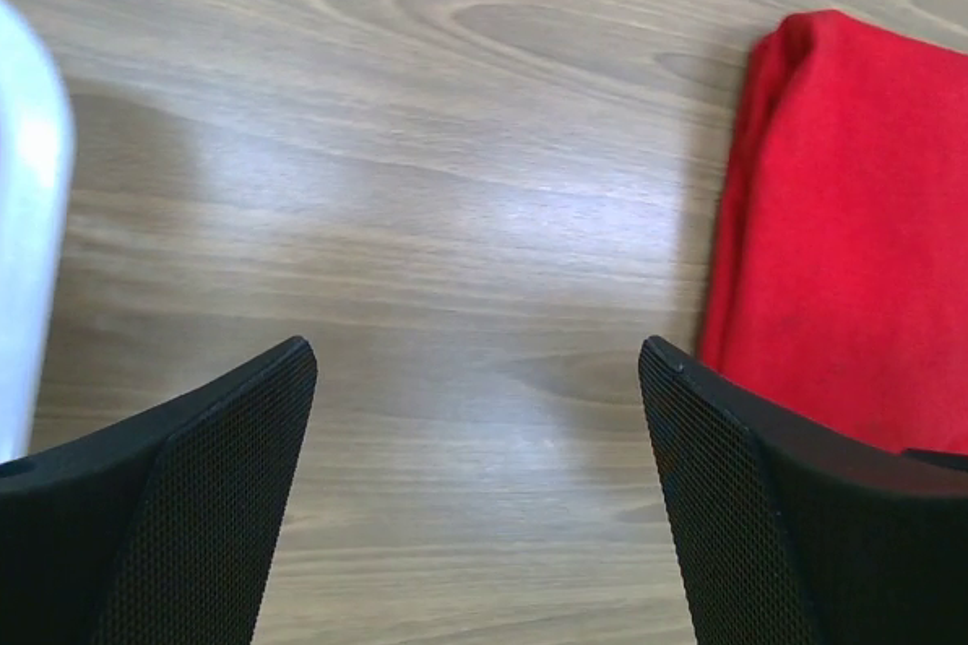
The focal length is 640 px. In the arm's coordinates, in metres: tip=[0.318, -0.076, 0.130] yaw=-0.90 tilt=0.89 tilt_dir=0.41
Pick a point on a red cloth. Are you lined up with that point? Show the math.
Red cloth: at (861, 298)
Going straight down, the gripper lands at: (397, 303)
Error right in the picture ≈ 0.219 m
Error up in the picture ≈ -0.001 m
Picture right, in the arm's axes = (cos(yaw), sin(yaw)) = (cos(-0.90), sin(-0.90)) = (0.622, -0.783)
Picture up, in the arm's axes = (-sin(yaw), cos(yaw)) = (0.783, 0.622)
Move = error right · picture right + error up · picture up = 0.219 · (0.622, -0.783) + (-0.001) · (0.783, 0.622) = (0.135, -0.172) m
Target = tip + move = (0.318, -0.076) + (0.135, -0.172) = (0.453, -0.248) m
Length of the move = √(0.135² + (-0.172)²) = 0.219 m
Lined up (within 0.02 m)? 0.219 ≥ 0.02, so no
